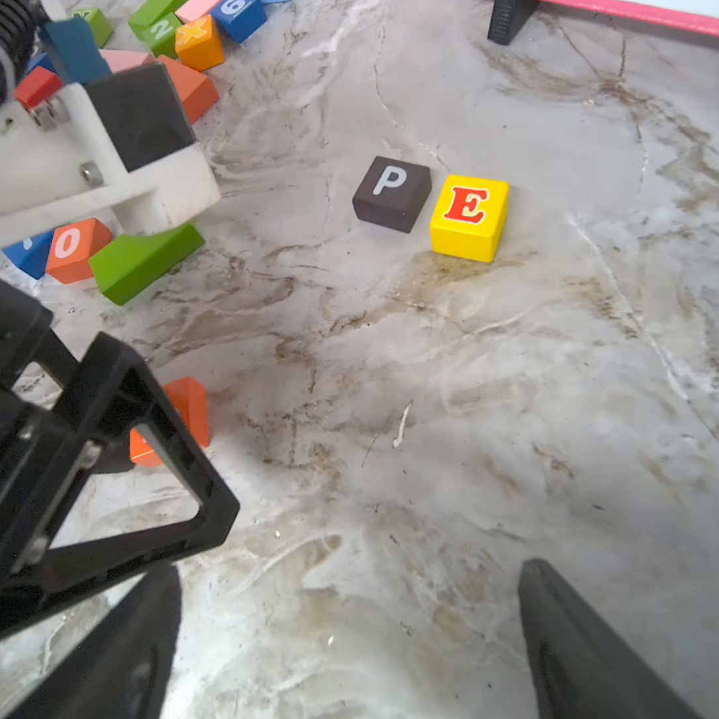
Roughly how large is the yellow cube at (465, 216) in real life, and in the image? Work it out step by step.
Real size ≈ 3.0 cm
Opposite edges: (435, 210), (504, 224)
Size in the image = sqrt((504 - 435)^2 + (224 - 210)^2) = 70 px
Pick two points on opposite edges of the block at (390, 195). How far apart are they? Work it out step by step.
Real size ≈ 3.1 cm
Opposite edges: (382, 225), (401, 161)
Size in the image = sqrt((401 - 382)^2 + (225 - 161)^2) = 67 px
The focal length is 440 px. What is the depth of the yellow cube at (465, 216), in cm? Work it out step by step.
Distance = focal length * real size / size in the image = 440 * 3.0 / 70 = 18.9 cm
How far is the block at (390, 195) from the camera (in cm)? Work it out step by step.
Distance = focal length * real size / size in the image = 440 * 3.1 / 67 = 20.4 cm
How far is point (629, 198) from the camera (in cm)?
20.0
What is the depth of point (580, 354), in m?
0.18
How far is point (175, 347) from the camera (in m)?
0.23
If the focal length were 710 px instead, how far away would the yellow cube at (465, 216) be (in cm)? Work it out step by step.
Distance = focal length * real size / size in the image = 710 * 3.0 / 70 = 30.4 cm
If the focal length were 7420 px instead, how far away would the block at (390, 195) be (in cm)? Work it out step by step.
Distance = focal length * real size / size in the image = 7420 * 3.1 / 67 = 343.3 cm
